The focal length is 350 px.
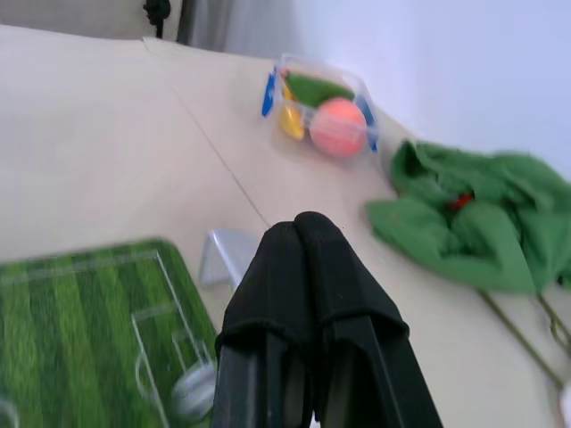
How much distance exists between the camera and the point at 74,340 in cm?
21.1

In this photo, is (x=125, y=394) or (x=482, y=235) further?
(x=482, y=235)

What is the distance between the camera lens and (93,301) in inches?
9.17

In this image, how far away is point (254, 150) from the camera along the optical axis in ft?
1.46

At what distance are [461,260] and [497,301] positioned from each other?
65mm

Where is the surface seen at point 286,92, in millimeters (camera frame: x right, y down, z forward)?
(7, -156, 453)

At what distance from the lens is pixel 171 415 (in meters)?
0.19

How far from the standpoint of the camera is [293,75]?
46.3 centimetres

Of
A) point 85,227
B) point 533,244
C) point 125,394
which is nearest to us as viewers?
point 125,394

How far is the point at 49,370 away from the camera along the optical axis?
0.20 metres

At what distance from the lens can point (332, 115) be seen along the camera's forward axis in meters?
0.45

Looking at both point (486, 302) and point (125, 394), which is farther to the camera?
point (486, 302)

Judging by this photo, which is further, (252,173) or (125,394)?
(252,173)

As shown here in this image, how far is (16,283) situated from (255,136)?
0.31 meters

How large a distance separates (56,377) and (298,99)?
384mm

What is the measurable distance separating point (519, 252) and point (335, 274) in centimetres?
36.5

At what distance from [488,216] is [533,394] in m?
0.17

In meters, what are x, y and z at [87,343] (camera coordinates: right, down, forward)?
(-0.117, 0.079, 0.212)

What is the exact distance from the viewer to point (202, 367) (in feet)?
0.71

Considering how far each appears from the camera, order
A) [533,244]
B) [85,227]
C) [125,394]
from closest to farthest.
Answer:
[125,394] → [85,227] → [533,244]

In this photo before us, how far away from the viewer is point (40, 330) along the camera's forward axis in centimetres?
21.0

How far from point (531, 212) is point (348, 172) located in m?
0.22

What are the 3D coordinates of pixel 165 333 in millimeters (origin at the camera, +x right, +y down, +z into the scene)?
(-76, 79, 230)
